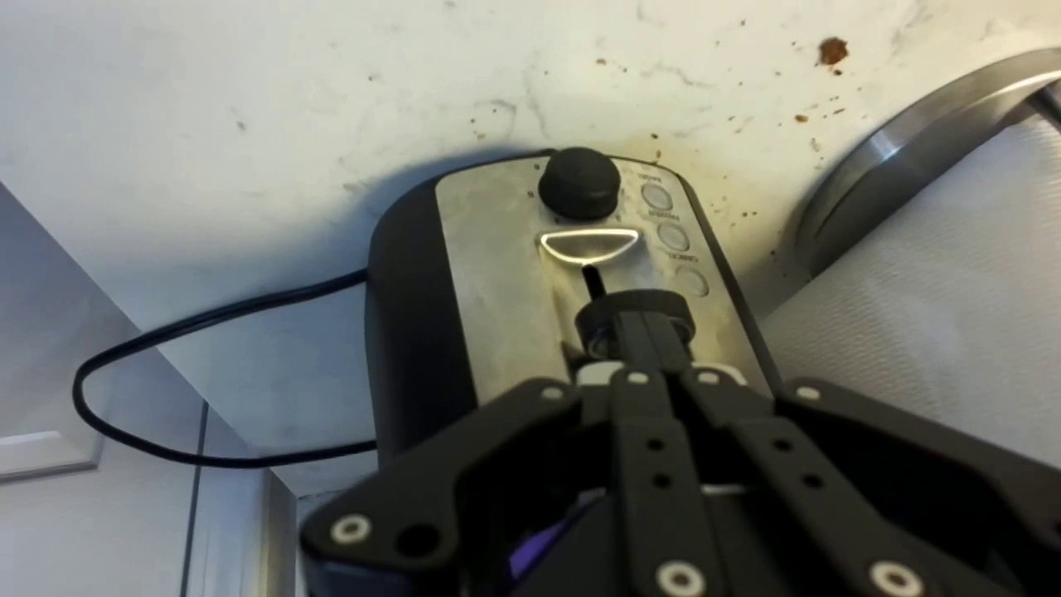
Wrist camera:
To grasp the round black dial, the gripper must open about 3 cm.
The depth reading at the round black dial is 21 cm.
